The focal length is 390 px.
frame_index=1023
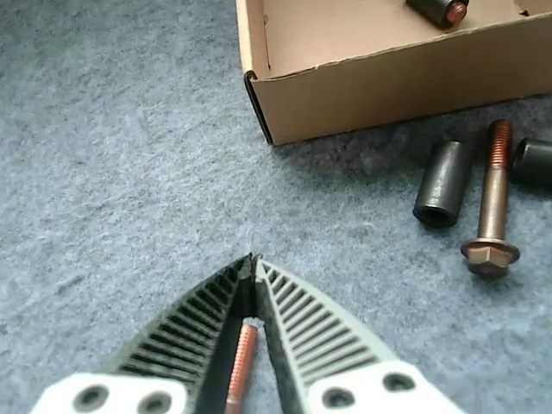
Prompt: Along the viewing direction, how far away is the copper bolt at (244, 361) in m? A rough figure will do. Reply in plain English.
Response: About 0.16 m.

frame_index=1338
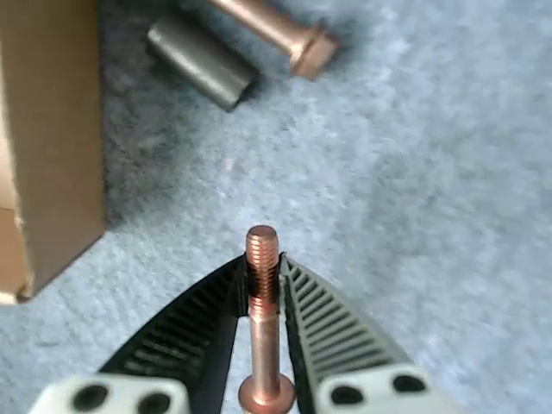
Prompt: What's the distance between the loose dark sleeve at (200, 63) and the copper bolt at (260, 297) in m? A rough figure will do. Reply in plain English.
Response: That's roughly 0.08 m.

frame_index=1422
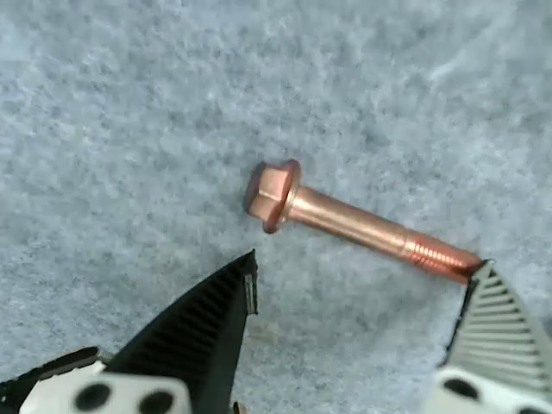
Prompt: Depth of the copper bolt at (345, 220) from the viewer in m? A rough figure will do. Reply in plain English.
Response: It's 0.11 m away.

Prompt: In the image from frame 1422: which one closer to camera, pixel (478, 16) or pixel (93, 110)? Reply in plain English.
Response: Closer: pixel (478, 16)

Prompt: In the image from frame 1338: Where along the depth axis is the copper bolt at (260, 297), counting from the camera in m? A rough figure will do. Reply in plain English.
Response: It's about 0.12 m away.

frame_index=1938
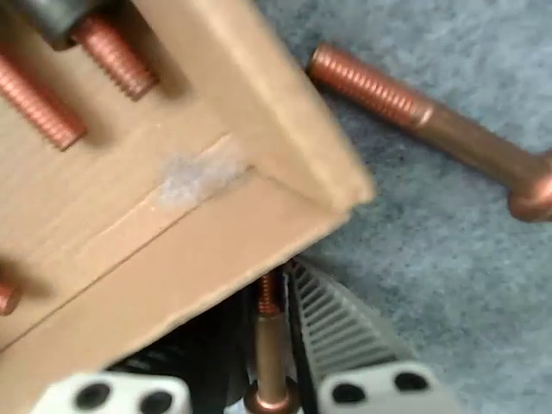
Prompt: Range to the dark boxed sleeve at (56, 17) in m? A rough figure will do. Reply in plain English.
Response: Roughly 0.08 m from the viewpoint.

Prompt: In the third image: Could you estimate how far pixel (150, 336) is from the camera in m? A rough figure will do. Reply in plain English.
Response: Somewhere near 0.09 m.

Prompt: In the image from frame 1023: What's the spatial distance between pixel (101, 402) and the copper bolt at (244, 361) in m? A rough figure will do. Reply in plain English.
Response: My estimate is 0.09 m.

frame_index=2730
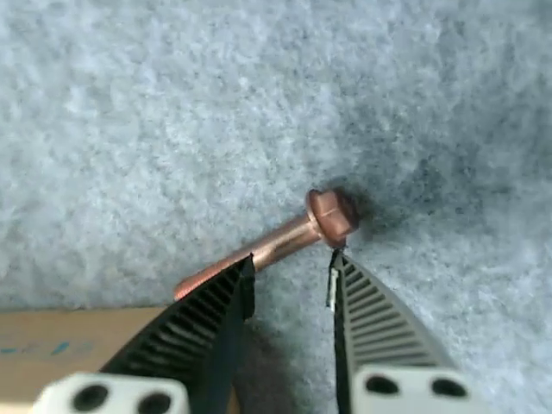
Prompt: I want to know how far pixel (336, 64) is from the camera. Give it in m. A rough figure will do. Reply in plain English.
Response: 0.12 m or so.

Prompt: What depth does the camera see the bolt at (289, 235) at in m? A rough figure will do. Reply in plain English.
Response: Depth: 0.13 m.

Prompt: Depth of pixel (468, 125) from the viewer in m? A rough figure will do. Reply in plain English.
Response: Approximately 0.11 m.

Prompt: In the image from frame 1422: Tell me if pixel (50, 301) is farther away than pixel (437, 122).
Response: yes

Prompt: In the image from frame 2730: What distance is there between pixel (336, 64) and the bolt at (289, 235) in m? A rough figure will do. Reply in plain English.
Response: Straight line: 0.05 m.

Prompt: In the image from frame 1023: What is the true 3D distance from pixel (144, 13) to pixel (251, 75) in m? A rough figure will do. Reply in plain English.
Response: Straight line: 0.16 m.

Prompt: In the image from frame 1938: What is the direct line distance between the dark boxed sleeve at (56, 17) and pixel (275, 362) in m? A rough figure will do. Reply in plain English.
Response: Looks like 0.11 m.

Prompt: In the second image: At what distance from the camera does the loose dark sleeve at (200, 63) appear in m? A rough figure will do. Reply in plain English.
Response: About 0.13 m.

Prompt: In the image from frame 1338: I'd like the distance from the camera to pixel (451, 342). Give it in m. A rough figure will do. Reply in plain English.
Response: Depth: 0.17 m.

